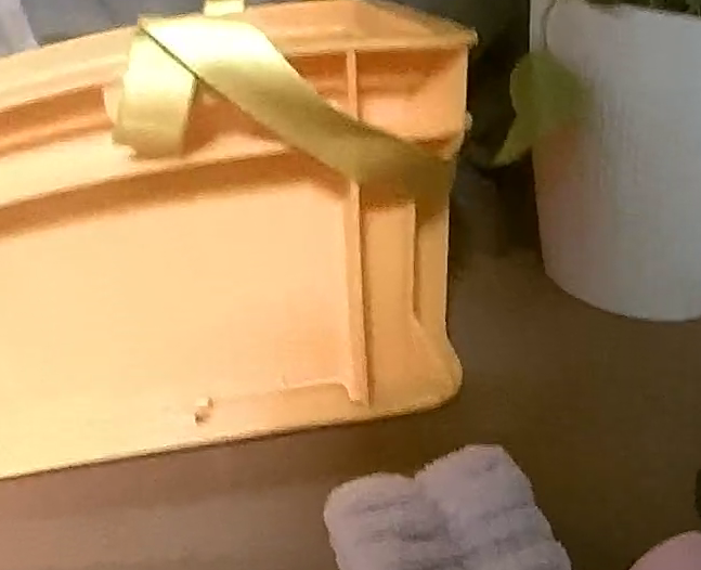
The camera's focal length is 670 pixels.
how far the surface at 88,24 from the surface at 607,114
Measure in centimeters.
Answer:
33.5 cm.
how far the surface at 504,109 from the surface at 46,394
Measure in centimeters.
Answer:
32.3 cm.
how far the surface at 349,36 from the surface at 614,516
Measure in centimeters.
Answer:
25.7 cm.
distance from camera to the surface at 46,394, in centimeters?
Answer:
22.9 cm.
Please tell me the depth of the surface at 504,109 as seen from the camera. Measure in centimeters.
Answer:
42.0 cm.
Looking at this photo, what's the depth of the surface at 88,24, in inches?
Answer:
16.0 in.
